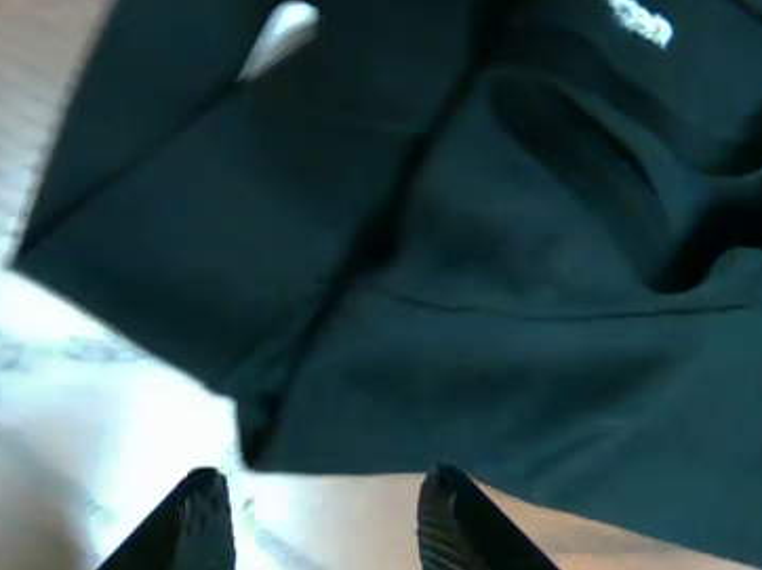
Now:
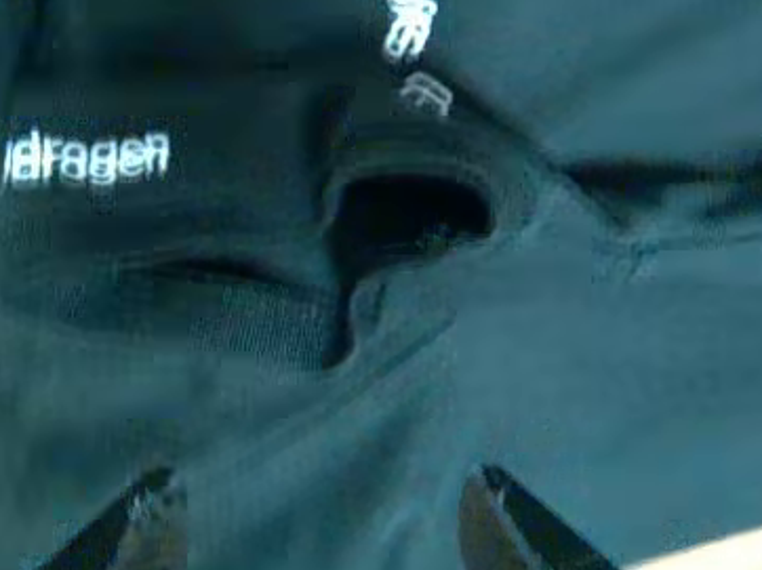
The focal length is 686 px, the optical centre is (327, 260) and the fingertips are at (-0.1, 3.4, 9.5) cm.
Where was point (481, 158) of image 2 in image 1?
out of view
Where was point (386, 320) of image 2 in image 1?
[718, 281]
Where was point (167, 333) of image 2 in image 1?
[561, 181]
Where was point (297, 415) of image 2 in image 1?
[596, 306]
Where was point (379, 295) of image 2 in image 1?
[733, 260]
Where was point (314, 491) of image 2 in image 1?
[563, 367]
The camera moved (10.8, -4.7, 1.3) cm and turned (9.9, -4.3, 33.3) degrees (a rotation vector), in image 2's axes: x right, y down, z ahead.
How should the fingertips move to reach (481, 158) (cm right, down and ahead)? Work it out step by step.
Same point in image 1: out of view, so can't triangulate
Estimated depth ≈ 15.3 cm
Right of the camera = (x - centre x) * depth / focal length = (481 - 327) * 15.3 / 686 = 3.4 cm
Down from the camera = (y - centre y) * depth / focal length = (158 - 260) * 15.3 / 686 = -2.3 cm
From the fingertips = (right, down, depth) - fingertips = (3.4, -2.3, 15.3) - (-0.1, 3.4, 9.5) = (3.5, -5.7, 5.8) cm
If I closed now, would that point be between the fingertips? no
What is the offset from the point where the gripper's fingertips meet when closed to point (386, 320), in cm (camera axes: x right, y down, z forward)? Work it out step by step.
Same point in image 1: (718, 281)
Lens distortion: small
Without the rotation = (718, 281) rotated by (-9.9, 4.3, -33.3) degrees = (761, 155)
Shift in x = 761 - 386 = 375 px
Pixels from centre = 761 - 327 = 434 px
Depth = (focal length * move right - pixels from centre * move ahead) / shift = (686 * 10.8 - 434 * 1.3) / 375 = (7408.8 - 564.2) / 375 = 6844.6 / 375 = 18.3 cm
Right of the camera = (x - centre x) * depth / focal length = (386 - 327) * 18.3 / 686 = 1.6 cm
Down from the camera = (y - centre y) * depth / focal length = (320 - 260) * 18.3 / 686 = 1.6 cm
From the fingertips = (right, down, depth) - fingertips = (1.6, 1.6, 18.3) - (-0.1, 3.4, 9.5) = (1.7, -1.8, 8.8) cm
If I closed now, would that point be between the fingertips? no
